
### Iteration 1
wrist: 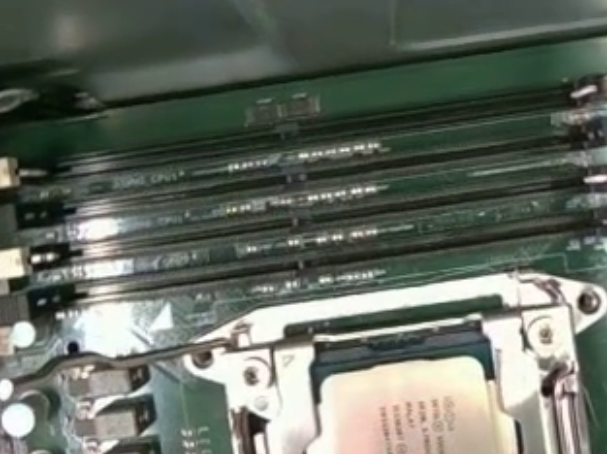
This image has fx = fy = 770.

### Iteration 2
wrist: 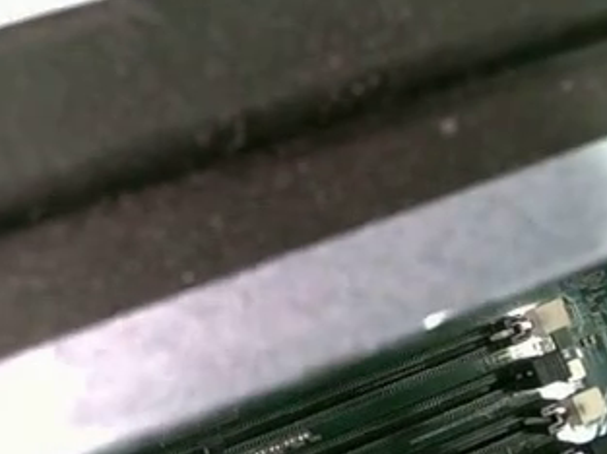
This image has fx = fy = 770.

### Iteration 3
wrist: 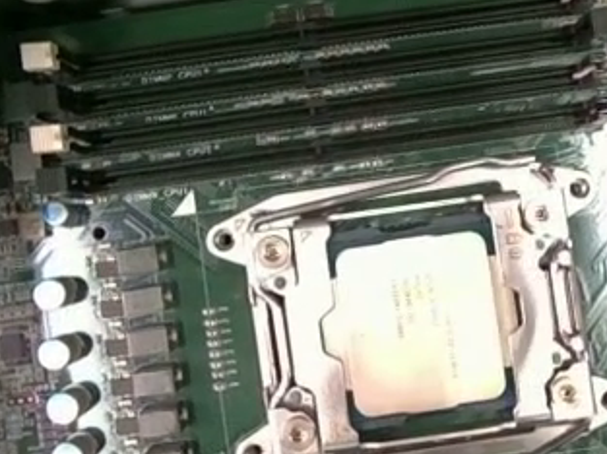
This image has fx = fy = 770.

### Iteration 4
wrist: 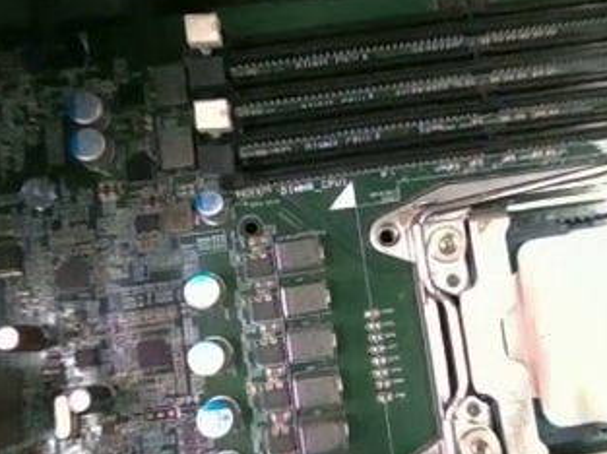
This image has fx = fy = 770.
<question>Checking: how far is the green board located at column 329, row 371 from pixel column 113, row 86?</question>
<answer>87 millimetres</answer>
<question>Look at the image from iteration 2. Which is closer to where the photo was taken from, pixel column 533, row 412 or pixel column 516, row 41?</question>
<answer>Pixel column 516, row 41</answer>
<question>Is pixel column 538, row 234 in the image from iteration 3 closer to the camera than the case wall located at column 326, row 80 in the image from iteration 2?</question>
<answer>Nope</answer>
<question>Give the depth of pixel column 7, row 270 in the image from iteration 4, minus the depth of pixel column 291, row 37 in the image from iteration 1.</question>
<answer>35 millimetres</answer>
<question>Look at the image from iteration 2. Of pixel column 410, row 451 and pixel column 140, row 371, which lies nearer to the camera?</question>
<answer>Pixel column 140, row 371</answer>
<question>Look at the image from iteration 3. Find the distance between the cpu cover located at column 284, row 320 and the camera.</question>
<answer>197 millimetres</answer>
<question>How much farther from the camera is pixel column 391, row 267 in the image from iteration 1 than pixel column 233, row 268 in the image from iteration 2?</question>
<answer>151 millimetres</answer>
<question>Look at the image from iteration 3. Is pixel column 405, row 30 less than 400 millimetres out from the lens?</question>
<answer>Yep</answer>
